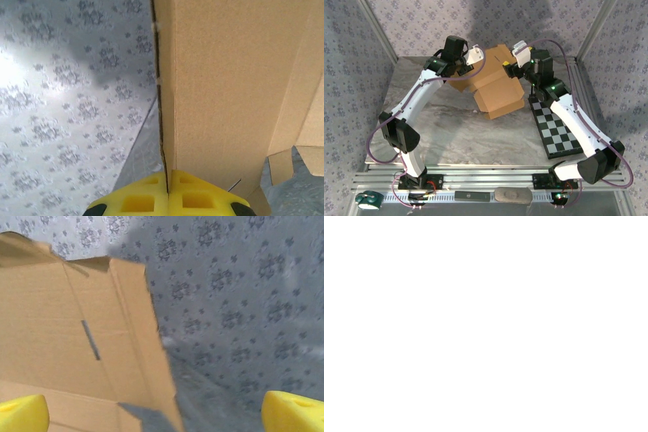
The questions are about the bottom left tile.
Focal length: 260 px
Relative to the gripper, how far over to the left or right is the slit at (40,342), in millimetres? left by 111
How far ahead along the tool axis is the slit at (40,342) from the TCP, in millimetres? 144
